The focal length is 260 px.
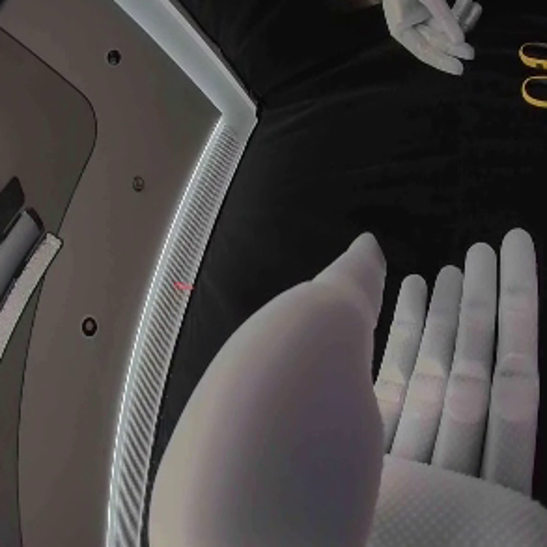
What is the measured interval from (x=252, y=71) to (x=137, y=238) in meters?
1.040

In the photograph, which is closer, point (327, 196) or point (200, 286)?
point (327, 196)

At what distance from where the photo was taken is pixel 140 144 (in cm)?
125.1

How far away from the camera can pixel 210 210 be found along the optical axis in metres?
1.553

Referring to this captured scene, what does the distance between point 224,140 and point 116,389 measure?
1.310 m

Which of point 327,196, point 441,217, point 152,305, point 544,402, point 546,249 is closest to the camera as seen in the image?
point 544,402

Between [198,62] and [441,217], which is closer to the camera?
[441,217]

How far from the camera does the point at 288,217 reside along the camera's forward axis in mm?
1103

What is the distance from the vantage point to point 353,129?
3.369 ft

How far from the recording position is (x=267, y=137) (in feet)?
4.997

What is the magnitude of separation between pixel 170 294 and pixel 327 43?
1.365 m

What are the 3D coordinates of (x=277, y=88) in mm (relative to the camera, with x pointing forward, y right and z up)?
(1535, -17, 964)

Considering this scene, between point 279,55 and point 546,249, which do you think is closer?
point 546,249

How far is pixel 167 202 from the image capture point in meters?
1.388

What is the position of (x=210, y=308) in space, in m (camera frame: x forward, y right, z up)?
(1.286, -0.326, -0.136)

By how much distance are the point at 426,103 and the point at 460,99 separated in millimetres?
135

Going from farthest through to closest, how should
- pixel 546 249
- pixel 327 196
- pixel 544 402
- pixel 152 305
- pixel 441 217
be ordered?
pixel 152 305
pixel 327 196
pixel 441 217
pixel 546 249
pixel 544 402

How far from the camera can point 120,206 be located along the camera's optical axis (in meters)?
1.210

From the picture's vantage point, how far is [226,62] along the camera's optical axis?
144.4 centimetres

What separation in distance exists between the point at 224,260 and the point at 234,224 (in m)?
0.173

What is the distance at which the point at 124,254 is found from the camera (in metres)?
1.234

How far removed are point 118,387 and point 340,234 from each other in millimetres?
1272

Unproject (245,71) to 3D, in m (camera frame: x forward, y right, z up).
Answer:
(1.494, -0.223, 1.035)
